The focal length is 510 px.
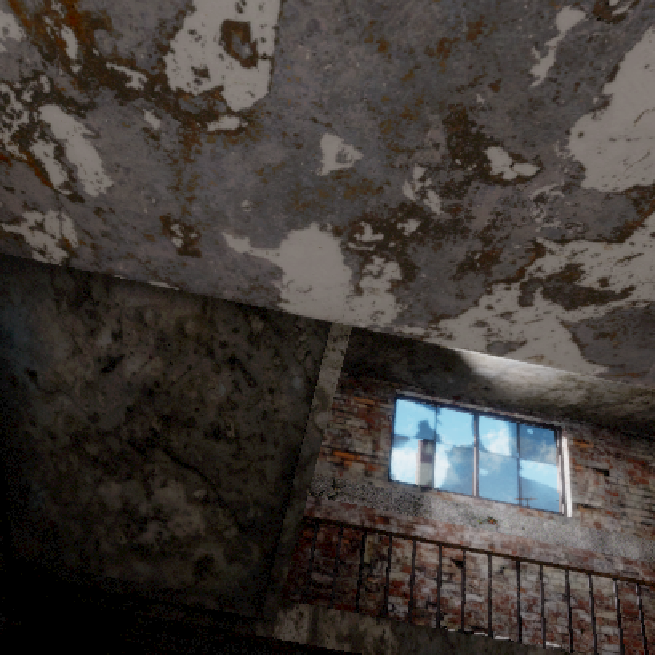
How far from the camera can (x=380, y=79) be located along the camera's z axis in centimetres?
187

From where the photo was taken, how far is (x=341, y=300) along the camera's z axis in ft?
9.56

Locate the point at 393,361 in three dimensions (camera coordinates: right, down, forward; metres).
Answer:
(0.89, 0.50, 7.07)

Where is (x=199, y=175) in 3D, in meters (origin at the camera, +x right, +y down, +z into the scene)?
(-0.57, -0.65, 2.31)

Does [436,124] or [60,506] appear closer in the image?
[436,124]

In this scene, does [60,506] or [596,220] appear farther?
[60,506]

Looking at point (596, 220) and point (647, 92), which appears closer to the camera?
point (647, 92)

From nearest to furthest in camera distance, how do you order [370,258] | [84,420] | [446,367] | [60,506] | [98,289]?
[370,258] < [98,289] < [84,420] < [60,506] < [446,367]

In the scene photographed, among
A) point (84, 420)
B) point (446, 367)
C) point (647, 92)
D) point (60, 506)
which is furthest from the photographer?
point (446, 367)

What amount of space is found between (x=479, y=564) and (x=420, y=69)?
20.3 feet

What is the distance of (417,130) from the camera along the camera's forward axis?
79.2 inches

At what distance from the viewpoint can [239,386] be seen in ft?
11.0

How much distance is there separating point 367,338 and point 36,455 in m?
4.16

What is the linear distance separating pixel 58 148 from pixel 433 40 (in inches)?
63.0

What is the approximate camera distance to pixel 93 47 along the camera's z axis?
6.24 ft

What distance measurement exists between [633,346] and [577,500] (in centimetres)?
506

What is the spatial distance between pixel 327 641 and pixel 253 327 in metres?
2.96

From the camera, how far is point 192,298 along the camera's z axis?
3146 mm

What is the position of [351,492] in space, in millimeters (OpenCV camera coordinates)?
(310, 2198, 6563)

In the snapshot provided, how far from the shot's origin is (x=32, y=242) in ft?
9.36

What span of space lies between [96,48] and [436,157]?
4.23 ft

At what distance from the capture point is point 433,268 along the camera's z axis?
2605mm

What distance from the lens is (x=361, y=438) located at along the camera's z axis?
7.00 metres
